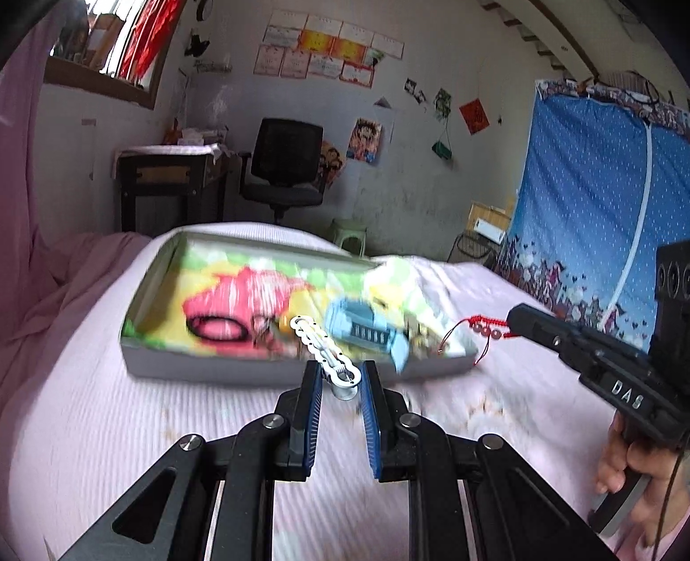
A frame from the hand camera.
How far away from the viewer does the point at (399, 153) sit? A rough figure will do. Reply in plain English.
The distance from the camera to the point at (399, 153) comes out to 2.2 m.
How far away from the viewer does the point at (419, 188) sit? A rough figure will do. Reply in plain English.
The distance from the camera to the point at (419, 188) comes out to 2.4 m.
How far away from the viewer does the point at (222, 155) sit? A rough figure will do. Reply in plain English.
The distance from the camera to the point at (222, 155) comes out to 1.3 m.
How far away from the viewer does the point at (437, 131) sit? A rough figure will do. Reply in plain English.
The distance from the camera to the point at (437, 131) comes out to 2.2 m.
How far away from the viewer does the point at (240, 386) sit? A rough figure will do. Reply in plain English.
The distance from the camera to the point at (240, 386) comes out to 0.2 m.
How far away from the viewer does the point at (283, 278) sit? A rough figure will do. Reply in plain English.
The distance from the camera to the point at (283, 278) comes out to 0.4 m.
Find out if the point at (188, 398) is farther than 0.4 m from the camera
no
Quick check: how far is the point at (419, 188) from the point at (188, 398)? A rough figure will do. Reply in plain English.
Between the point at (419, 188) and the point at (188, 398), the distance is 2.6 m.
